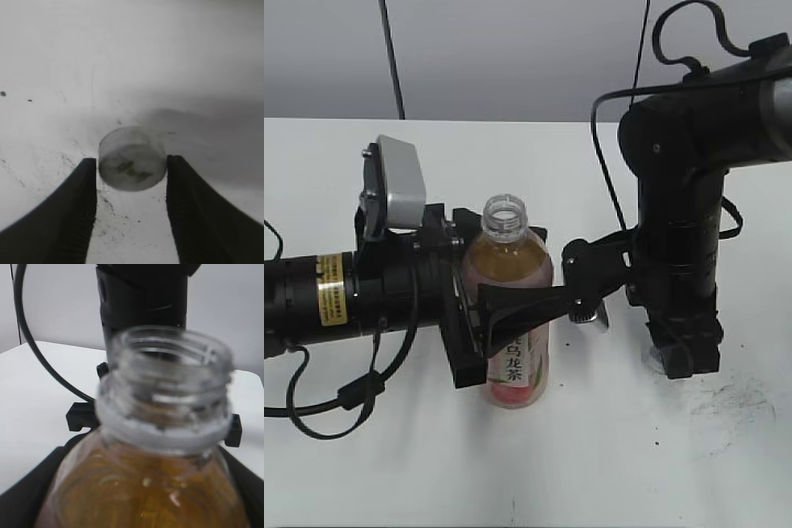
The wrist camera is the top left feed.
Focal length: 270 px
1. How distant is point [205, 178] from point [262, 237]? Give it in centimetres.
8.2
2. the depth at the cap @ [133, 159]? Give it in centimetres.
10.9
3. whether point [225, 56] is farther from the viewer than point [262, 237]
yes
